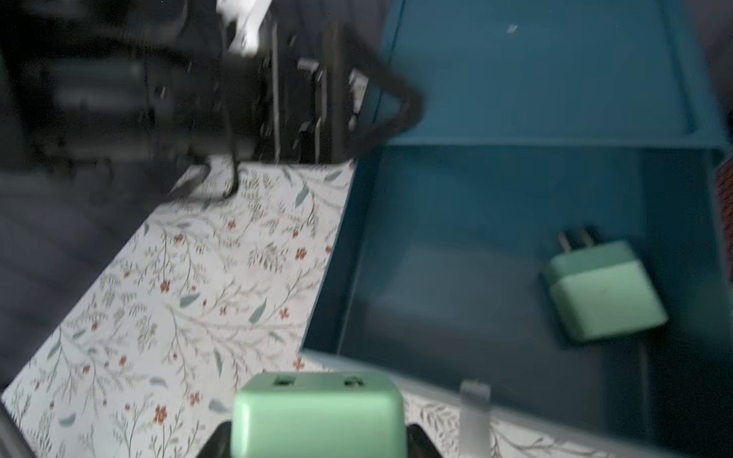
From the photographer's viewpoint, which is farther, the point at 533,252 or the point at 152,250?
the point at 152,250

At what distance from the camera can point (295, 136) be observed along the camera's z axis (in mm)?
177

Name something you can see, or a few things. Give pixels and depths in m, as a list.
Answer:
- mint green plug [314,454]: 0.069 m

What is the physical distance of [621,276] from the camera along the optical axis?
0.660 ft

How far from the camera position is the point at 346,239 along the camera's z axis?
238mm

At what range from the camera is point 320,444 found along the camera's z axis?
0.070 m

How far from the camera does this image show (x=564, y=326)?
22.3 cm

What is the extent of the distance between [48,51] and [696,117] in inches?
11.60

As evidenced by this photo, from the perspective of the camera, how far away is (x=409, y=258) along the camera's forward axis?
250 millimetres

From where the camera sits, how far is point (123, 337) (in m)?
0.429

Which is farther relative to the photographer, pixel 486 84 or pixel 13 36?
pixel 486 84

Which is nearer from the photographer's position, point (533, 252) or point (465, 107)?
point (465, 107)

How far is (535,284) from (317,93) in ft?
0.571

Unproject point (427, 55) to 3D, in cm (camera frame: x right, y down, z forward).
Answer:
(3.9, -10.9, 24.5)

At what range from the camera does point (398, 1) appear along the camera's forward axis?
0.273 m

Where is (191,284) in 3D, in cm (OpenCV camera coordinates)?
(-25.1, 7.3, 45.7)

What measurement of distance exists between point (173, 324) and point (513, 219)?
0.422m

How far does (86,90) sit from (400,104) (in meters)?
0.159
